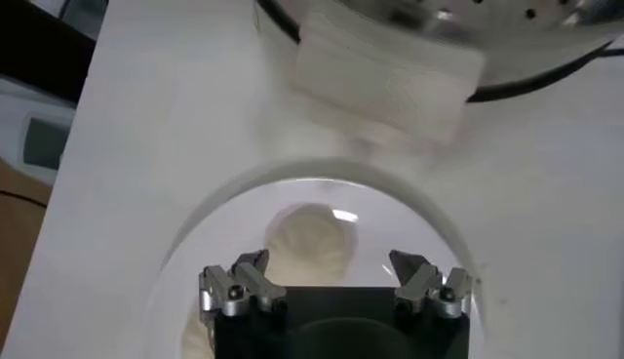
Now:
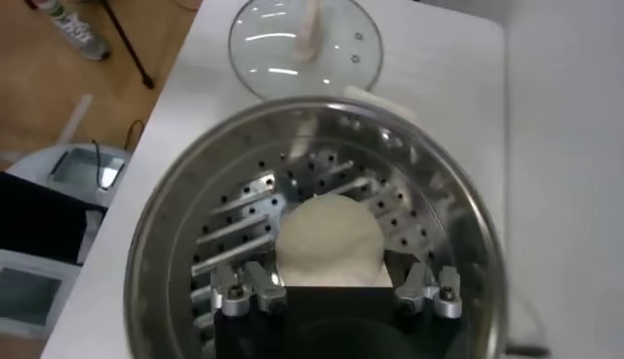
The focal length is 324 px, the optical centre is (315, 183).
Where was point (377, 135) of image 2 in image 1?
out of view
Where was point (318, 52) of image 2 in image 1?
out of view
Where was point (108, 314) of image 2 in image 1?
[147, 62]
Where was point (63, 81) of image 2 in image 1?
out of view
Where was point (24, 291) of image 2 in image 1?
[58, 143]
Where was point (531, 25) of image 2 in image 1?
out of view
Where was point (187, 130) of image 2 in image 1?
out of view
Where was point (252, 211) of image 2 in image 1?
out of view
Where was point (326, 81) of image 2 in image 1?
out of view
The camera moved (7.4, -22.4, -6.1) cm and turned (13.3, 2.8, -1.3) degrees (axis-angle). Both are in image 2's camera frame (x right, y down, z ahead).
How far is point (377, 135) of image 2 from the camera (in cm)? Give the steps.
In image 1: out of view, so can't triangulate
Estimated depth ≈ 32.8 cm
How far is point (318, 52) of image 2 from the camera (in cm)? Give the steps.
In image 1: out of view, so can't triangulate
Estimated depth ≈ 58.3 cm
